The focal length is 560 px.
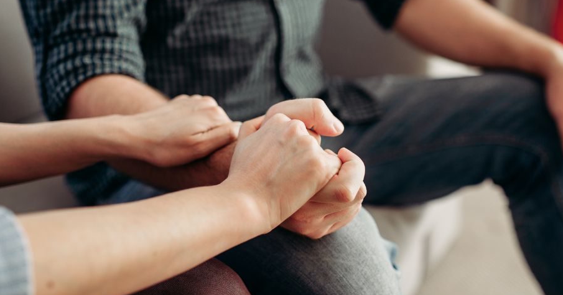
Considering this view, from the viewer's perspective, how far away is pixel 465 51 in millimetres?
994

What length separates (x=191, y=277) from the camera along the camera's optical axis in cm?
53

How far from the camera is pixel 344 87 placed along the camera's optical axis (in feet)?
3.30

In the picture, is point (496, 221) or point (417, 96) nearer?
point (417, 96)

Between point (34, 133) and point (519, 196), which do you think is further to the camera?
point (519, 196)

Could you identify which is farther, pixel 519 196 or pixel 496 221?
pixel 496 221

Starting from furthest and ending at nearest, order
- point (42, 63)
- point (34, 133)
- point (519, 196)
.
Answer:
point (519, 196)
point (42, 63)
point (34, 133)

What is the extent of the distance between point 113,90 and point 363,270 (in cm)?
37

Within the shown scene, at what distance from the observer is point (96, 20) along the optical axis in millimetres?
708

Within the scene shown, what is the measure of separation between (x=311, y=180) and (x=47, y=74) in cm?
42

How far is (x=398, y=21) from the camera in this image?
40.6 inches

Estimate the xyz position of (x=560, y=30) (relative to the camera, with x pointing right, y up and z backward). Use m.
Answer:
(0.95, 0.40, -1.91)

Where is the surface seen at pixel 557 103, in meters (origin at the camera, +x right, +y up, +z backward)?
(0.40, 0.06, -0.81)

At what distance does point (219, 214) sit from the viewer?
17.7 inches

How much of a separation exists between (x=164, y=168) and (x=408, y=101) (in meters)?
0.45

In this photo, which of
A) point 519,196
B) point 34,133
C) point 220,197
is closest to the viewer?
point 220,197

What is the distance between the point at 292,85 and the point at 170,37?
0.73 feet

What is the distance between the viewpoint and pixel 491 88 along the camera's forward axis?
2.87ft

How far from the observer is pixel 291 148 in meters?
0.51

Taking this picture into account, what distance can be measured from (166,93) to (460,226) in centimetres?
86

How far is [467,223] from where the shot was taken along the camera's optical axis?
4.56 ft

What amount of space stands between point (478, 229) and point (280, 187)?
1.00m

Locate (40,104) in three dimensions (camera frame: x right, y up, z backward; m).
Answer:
(-0.41, 0.07, -0.93)
